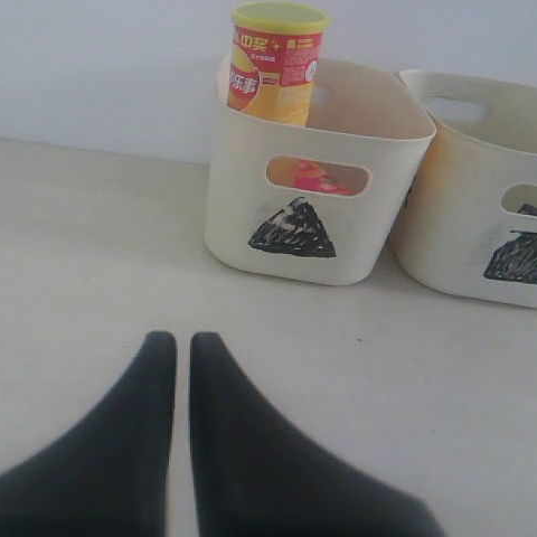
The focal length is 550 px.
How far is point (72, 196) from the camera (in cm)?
57.4
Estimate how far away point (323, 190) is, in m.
0.436
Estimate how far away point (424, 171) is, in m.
0.477
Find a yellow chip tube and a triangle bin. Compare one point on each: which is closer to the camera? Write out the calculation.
Yellow chip tube: at (273, 67), depth ≈ 39.7 cm
Triangle bin: at (233, 190), depth ≈ 44.7 cm
Depths: 39.7 < 44.7
Answer: yellow chip tube
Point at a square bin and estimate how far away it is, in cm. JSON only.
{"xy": [450, 213], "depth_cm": 46.1}
